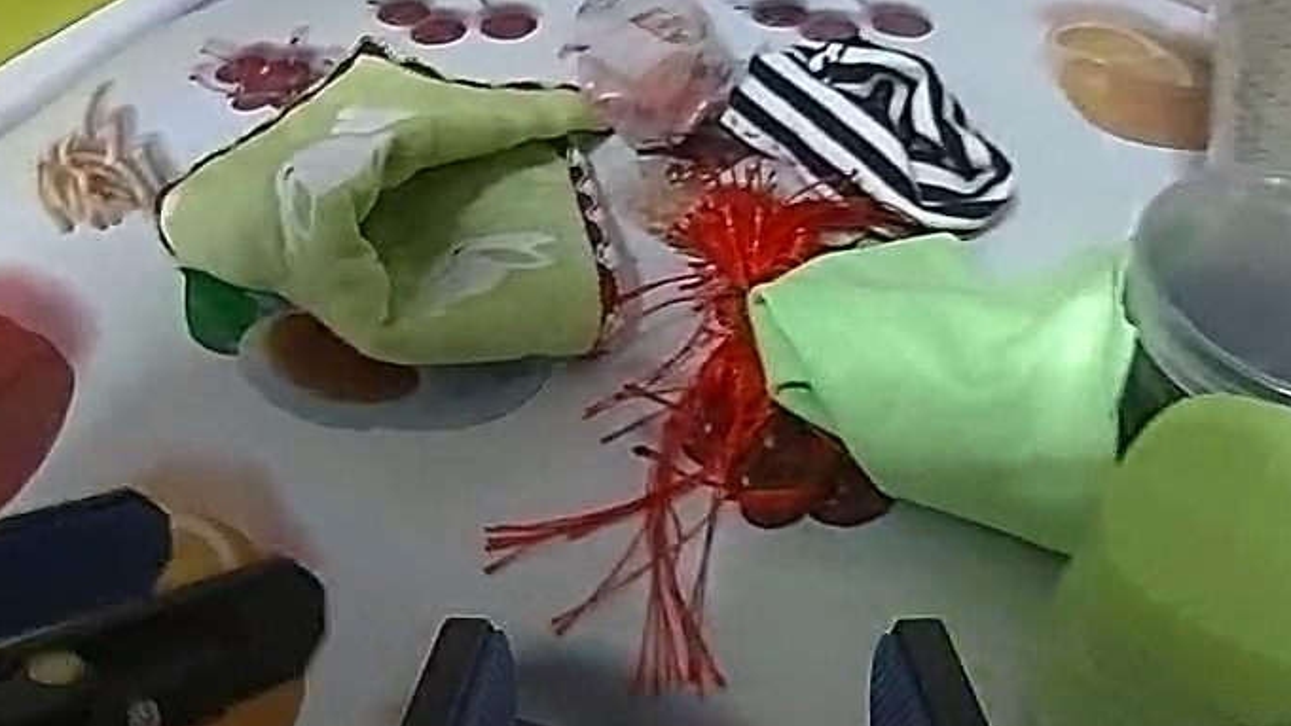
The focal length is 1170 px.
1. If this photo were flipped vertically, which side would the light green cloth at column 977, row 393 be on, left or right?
right
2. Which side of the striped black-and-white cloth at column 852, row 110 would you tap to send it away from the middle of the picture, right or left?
left
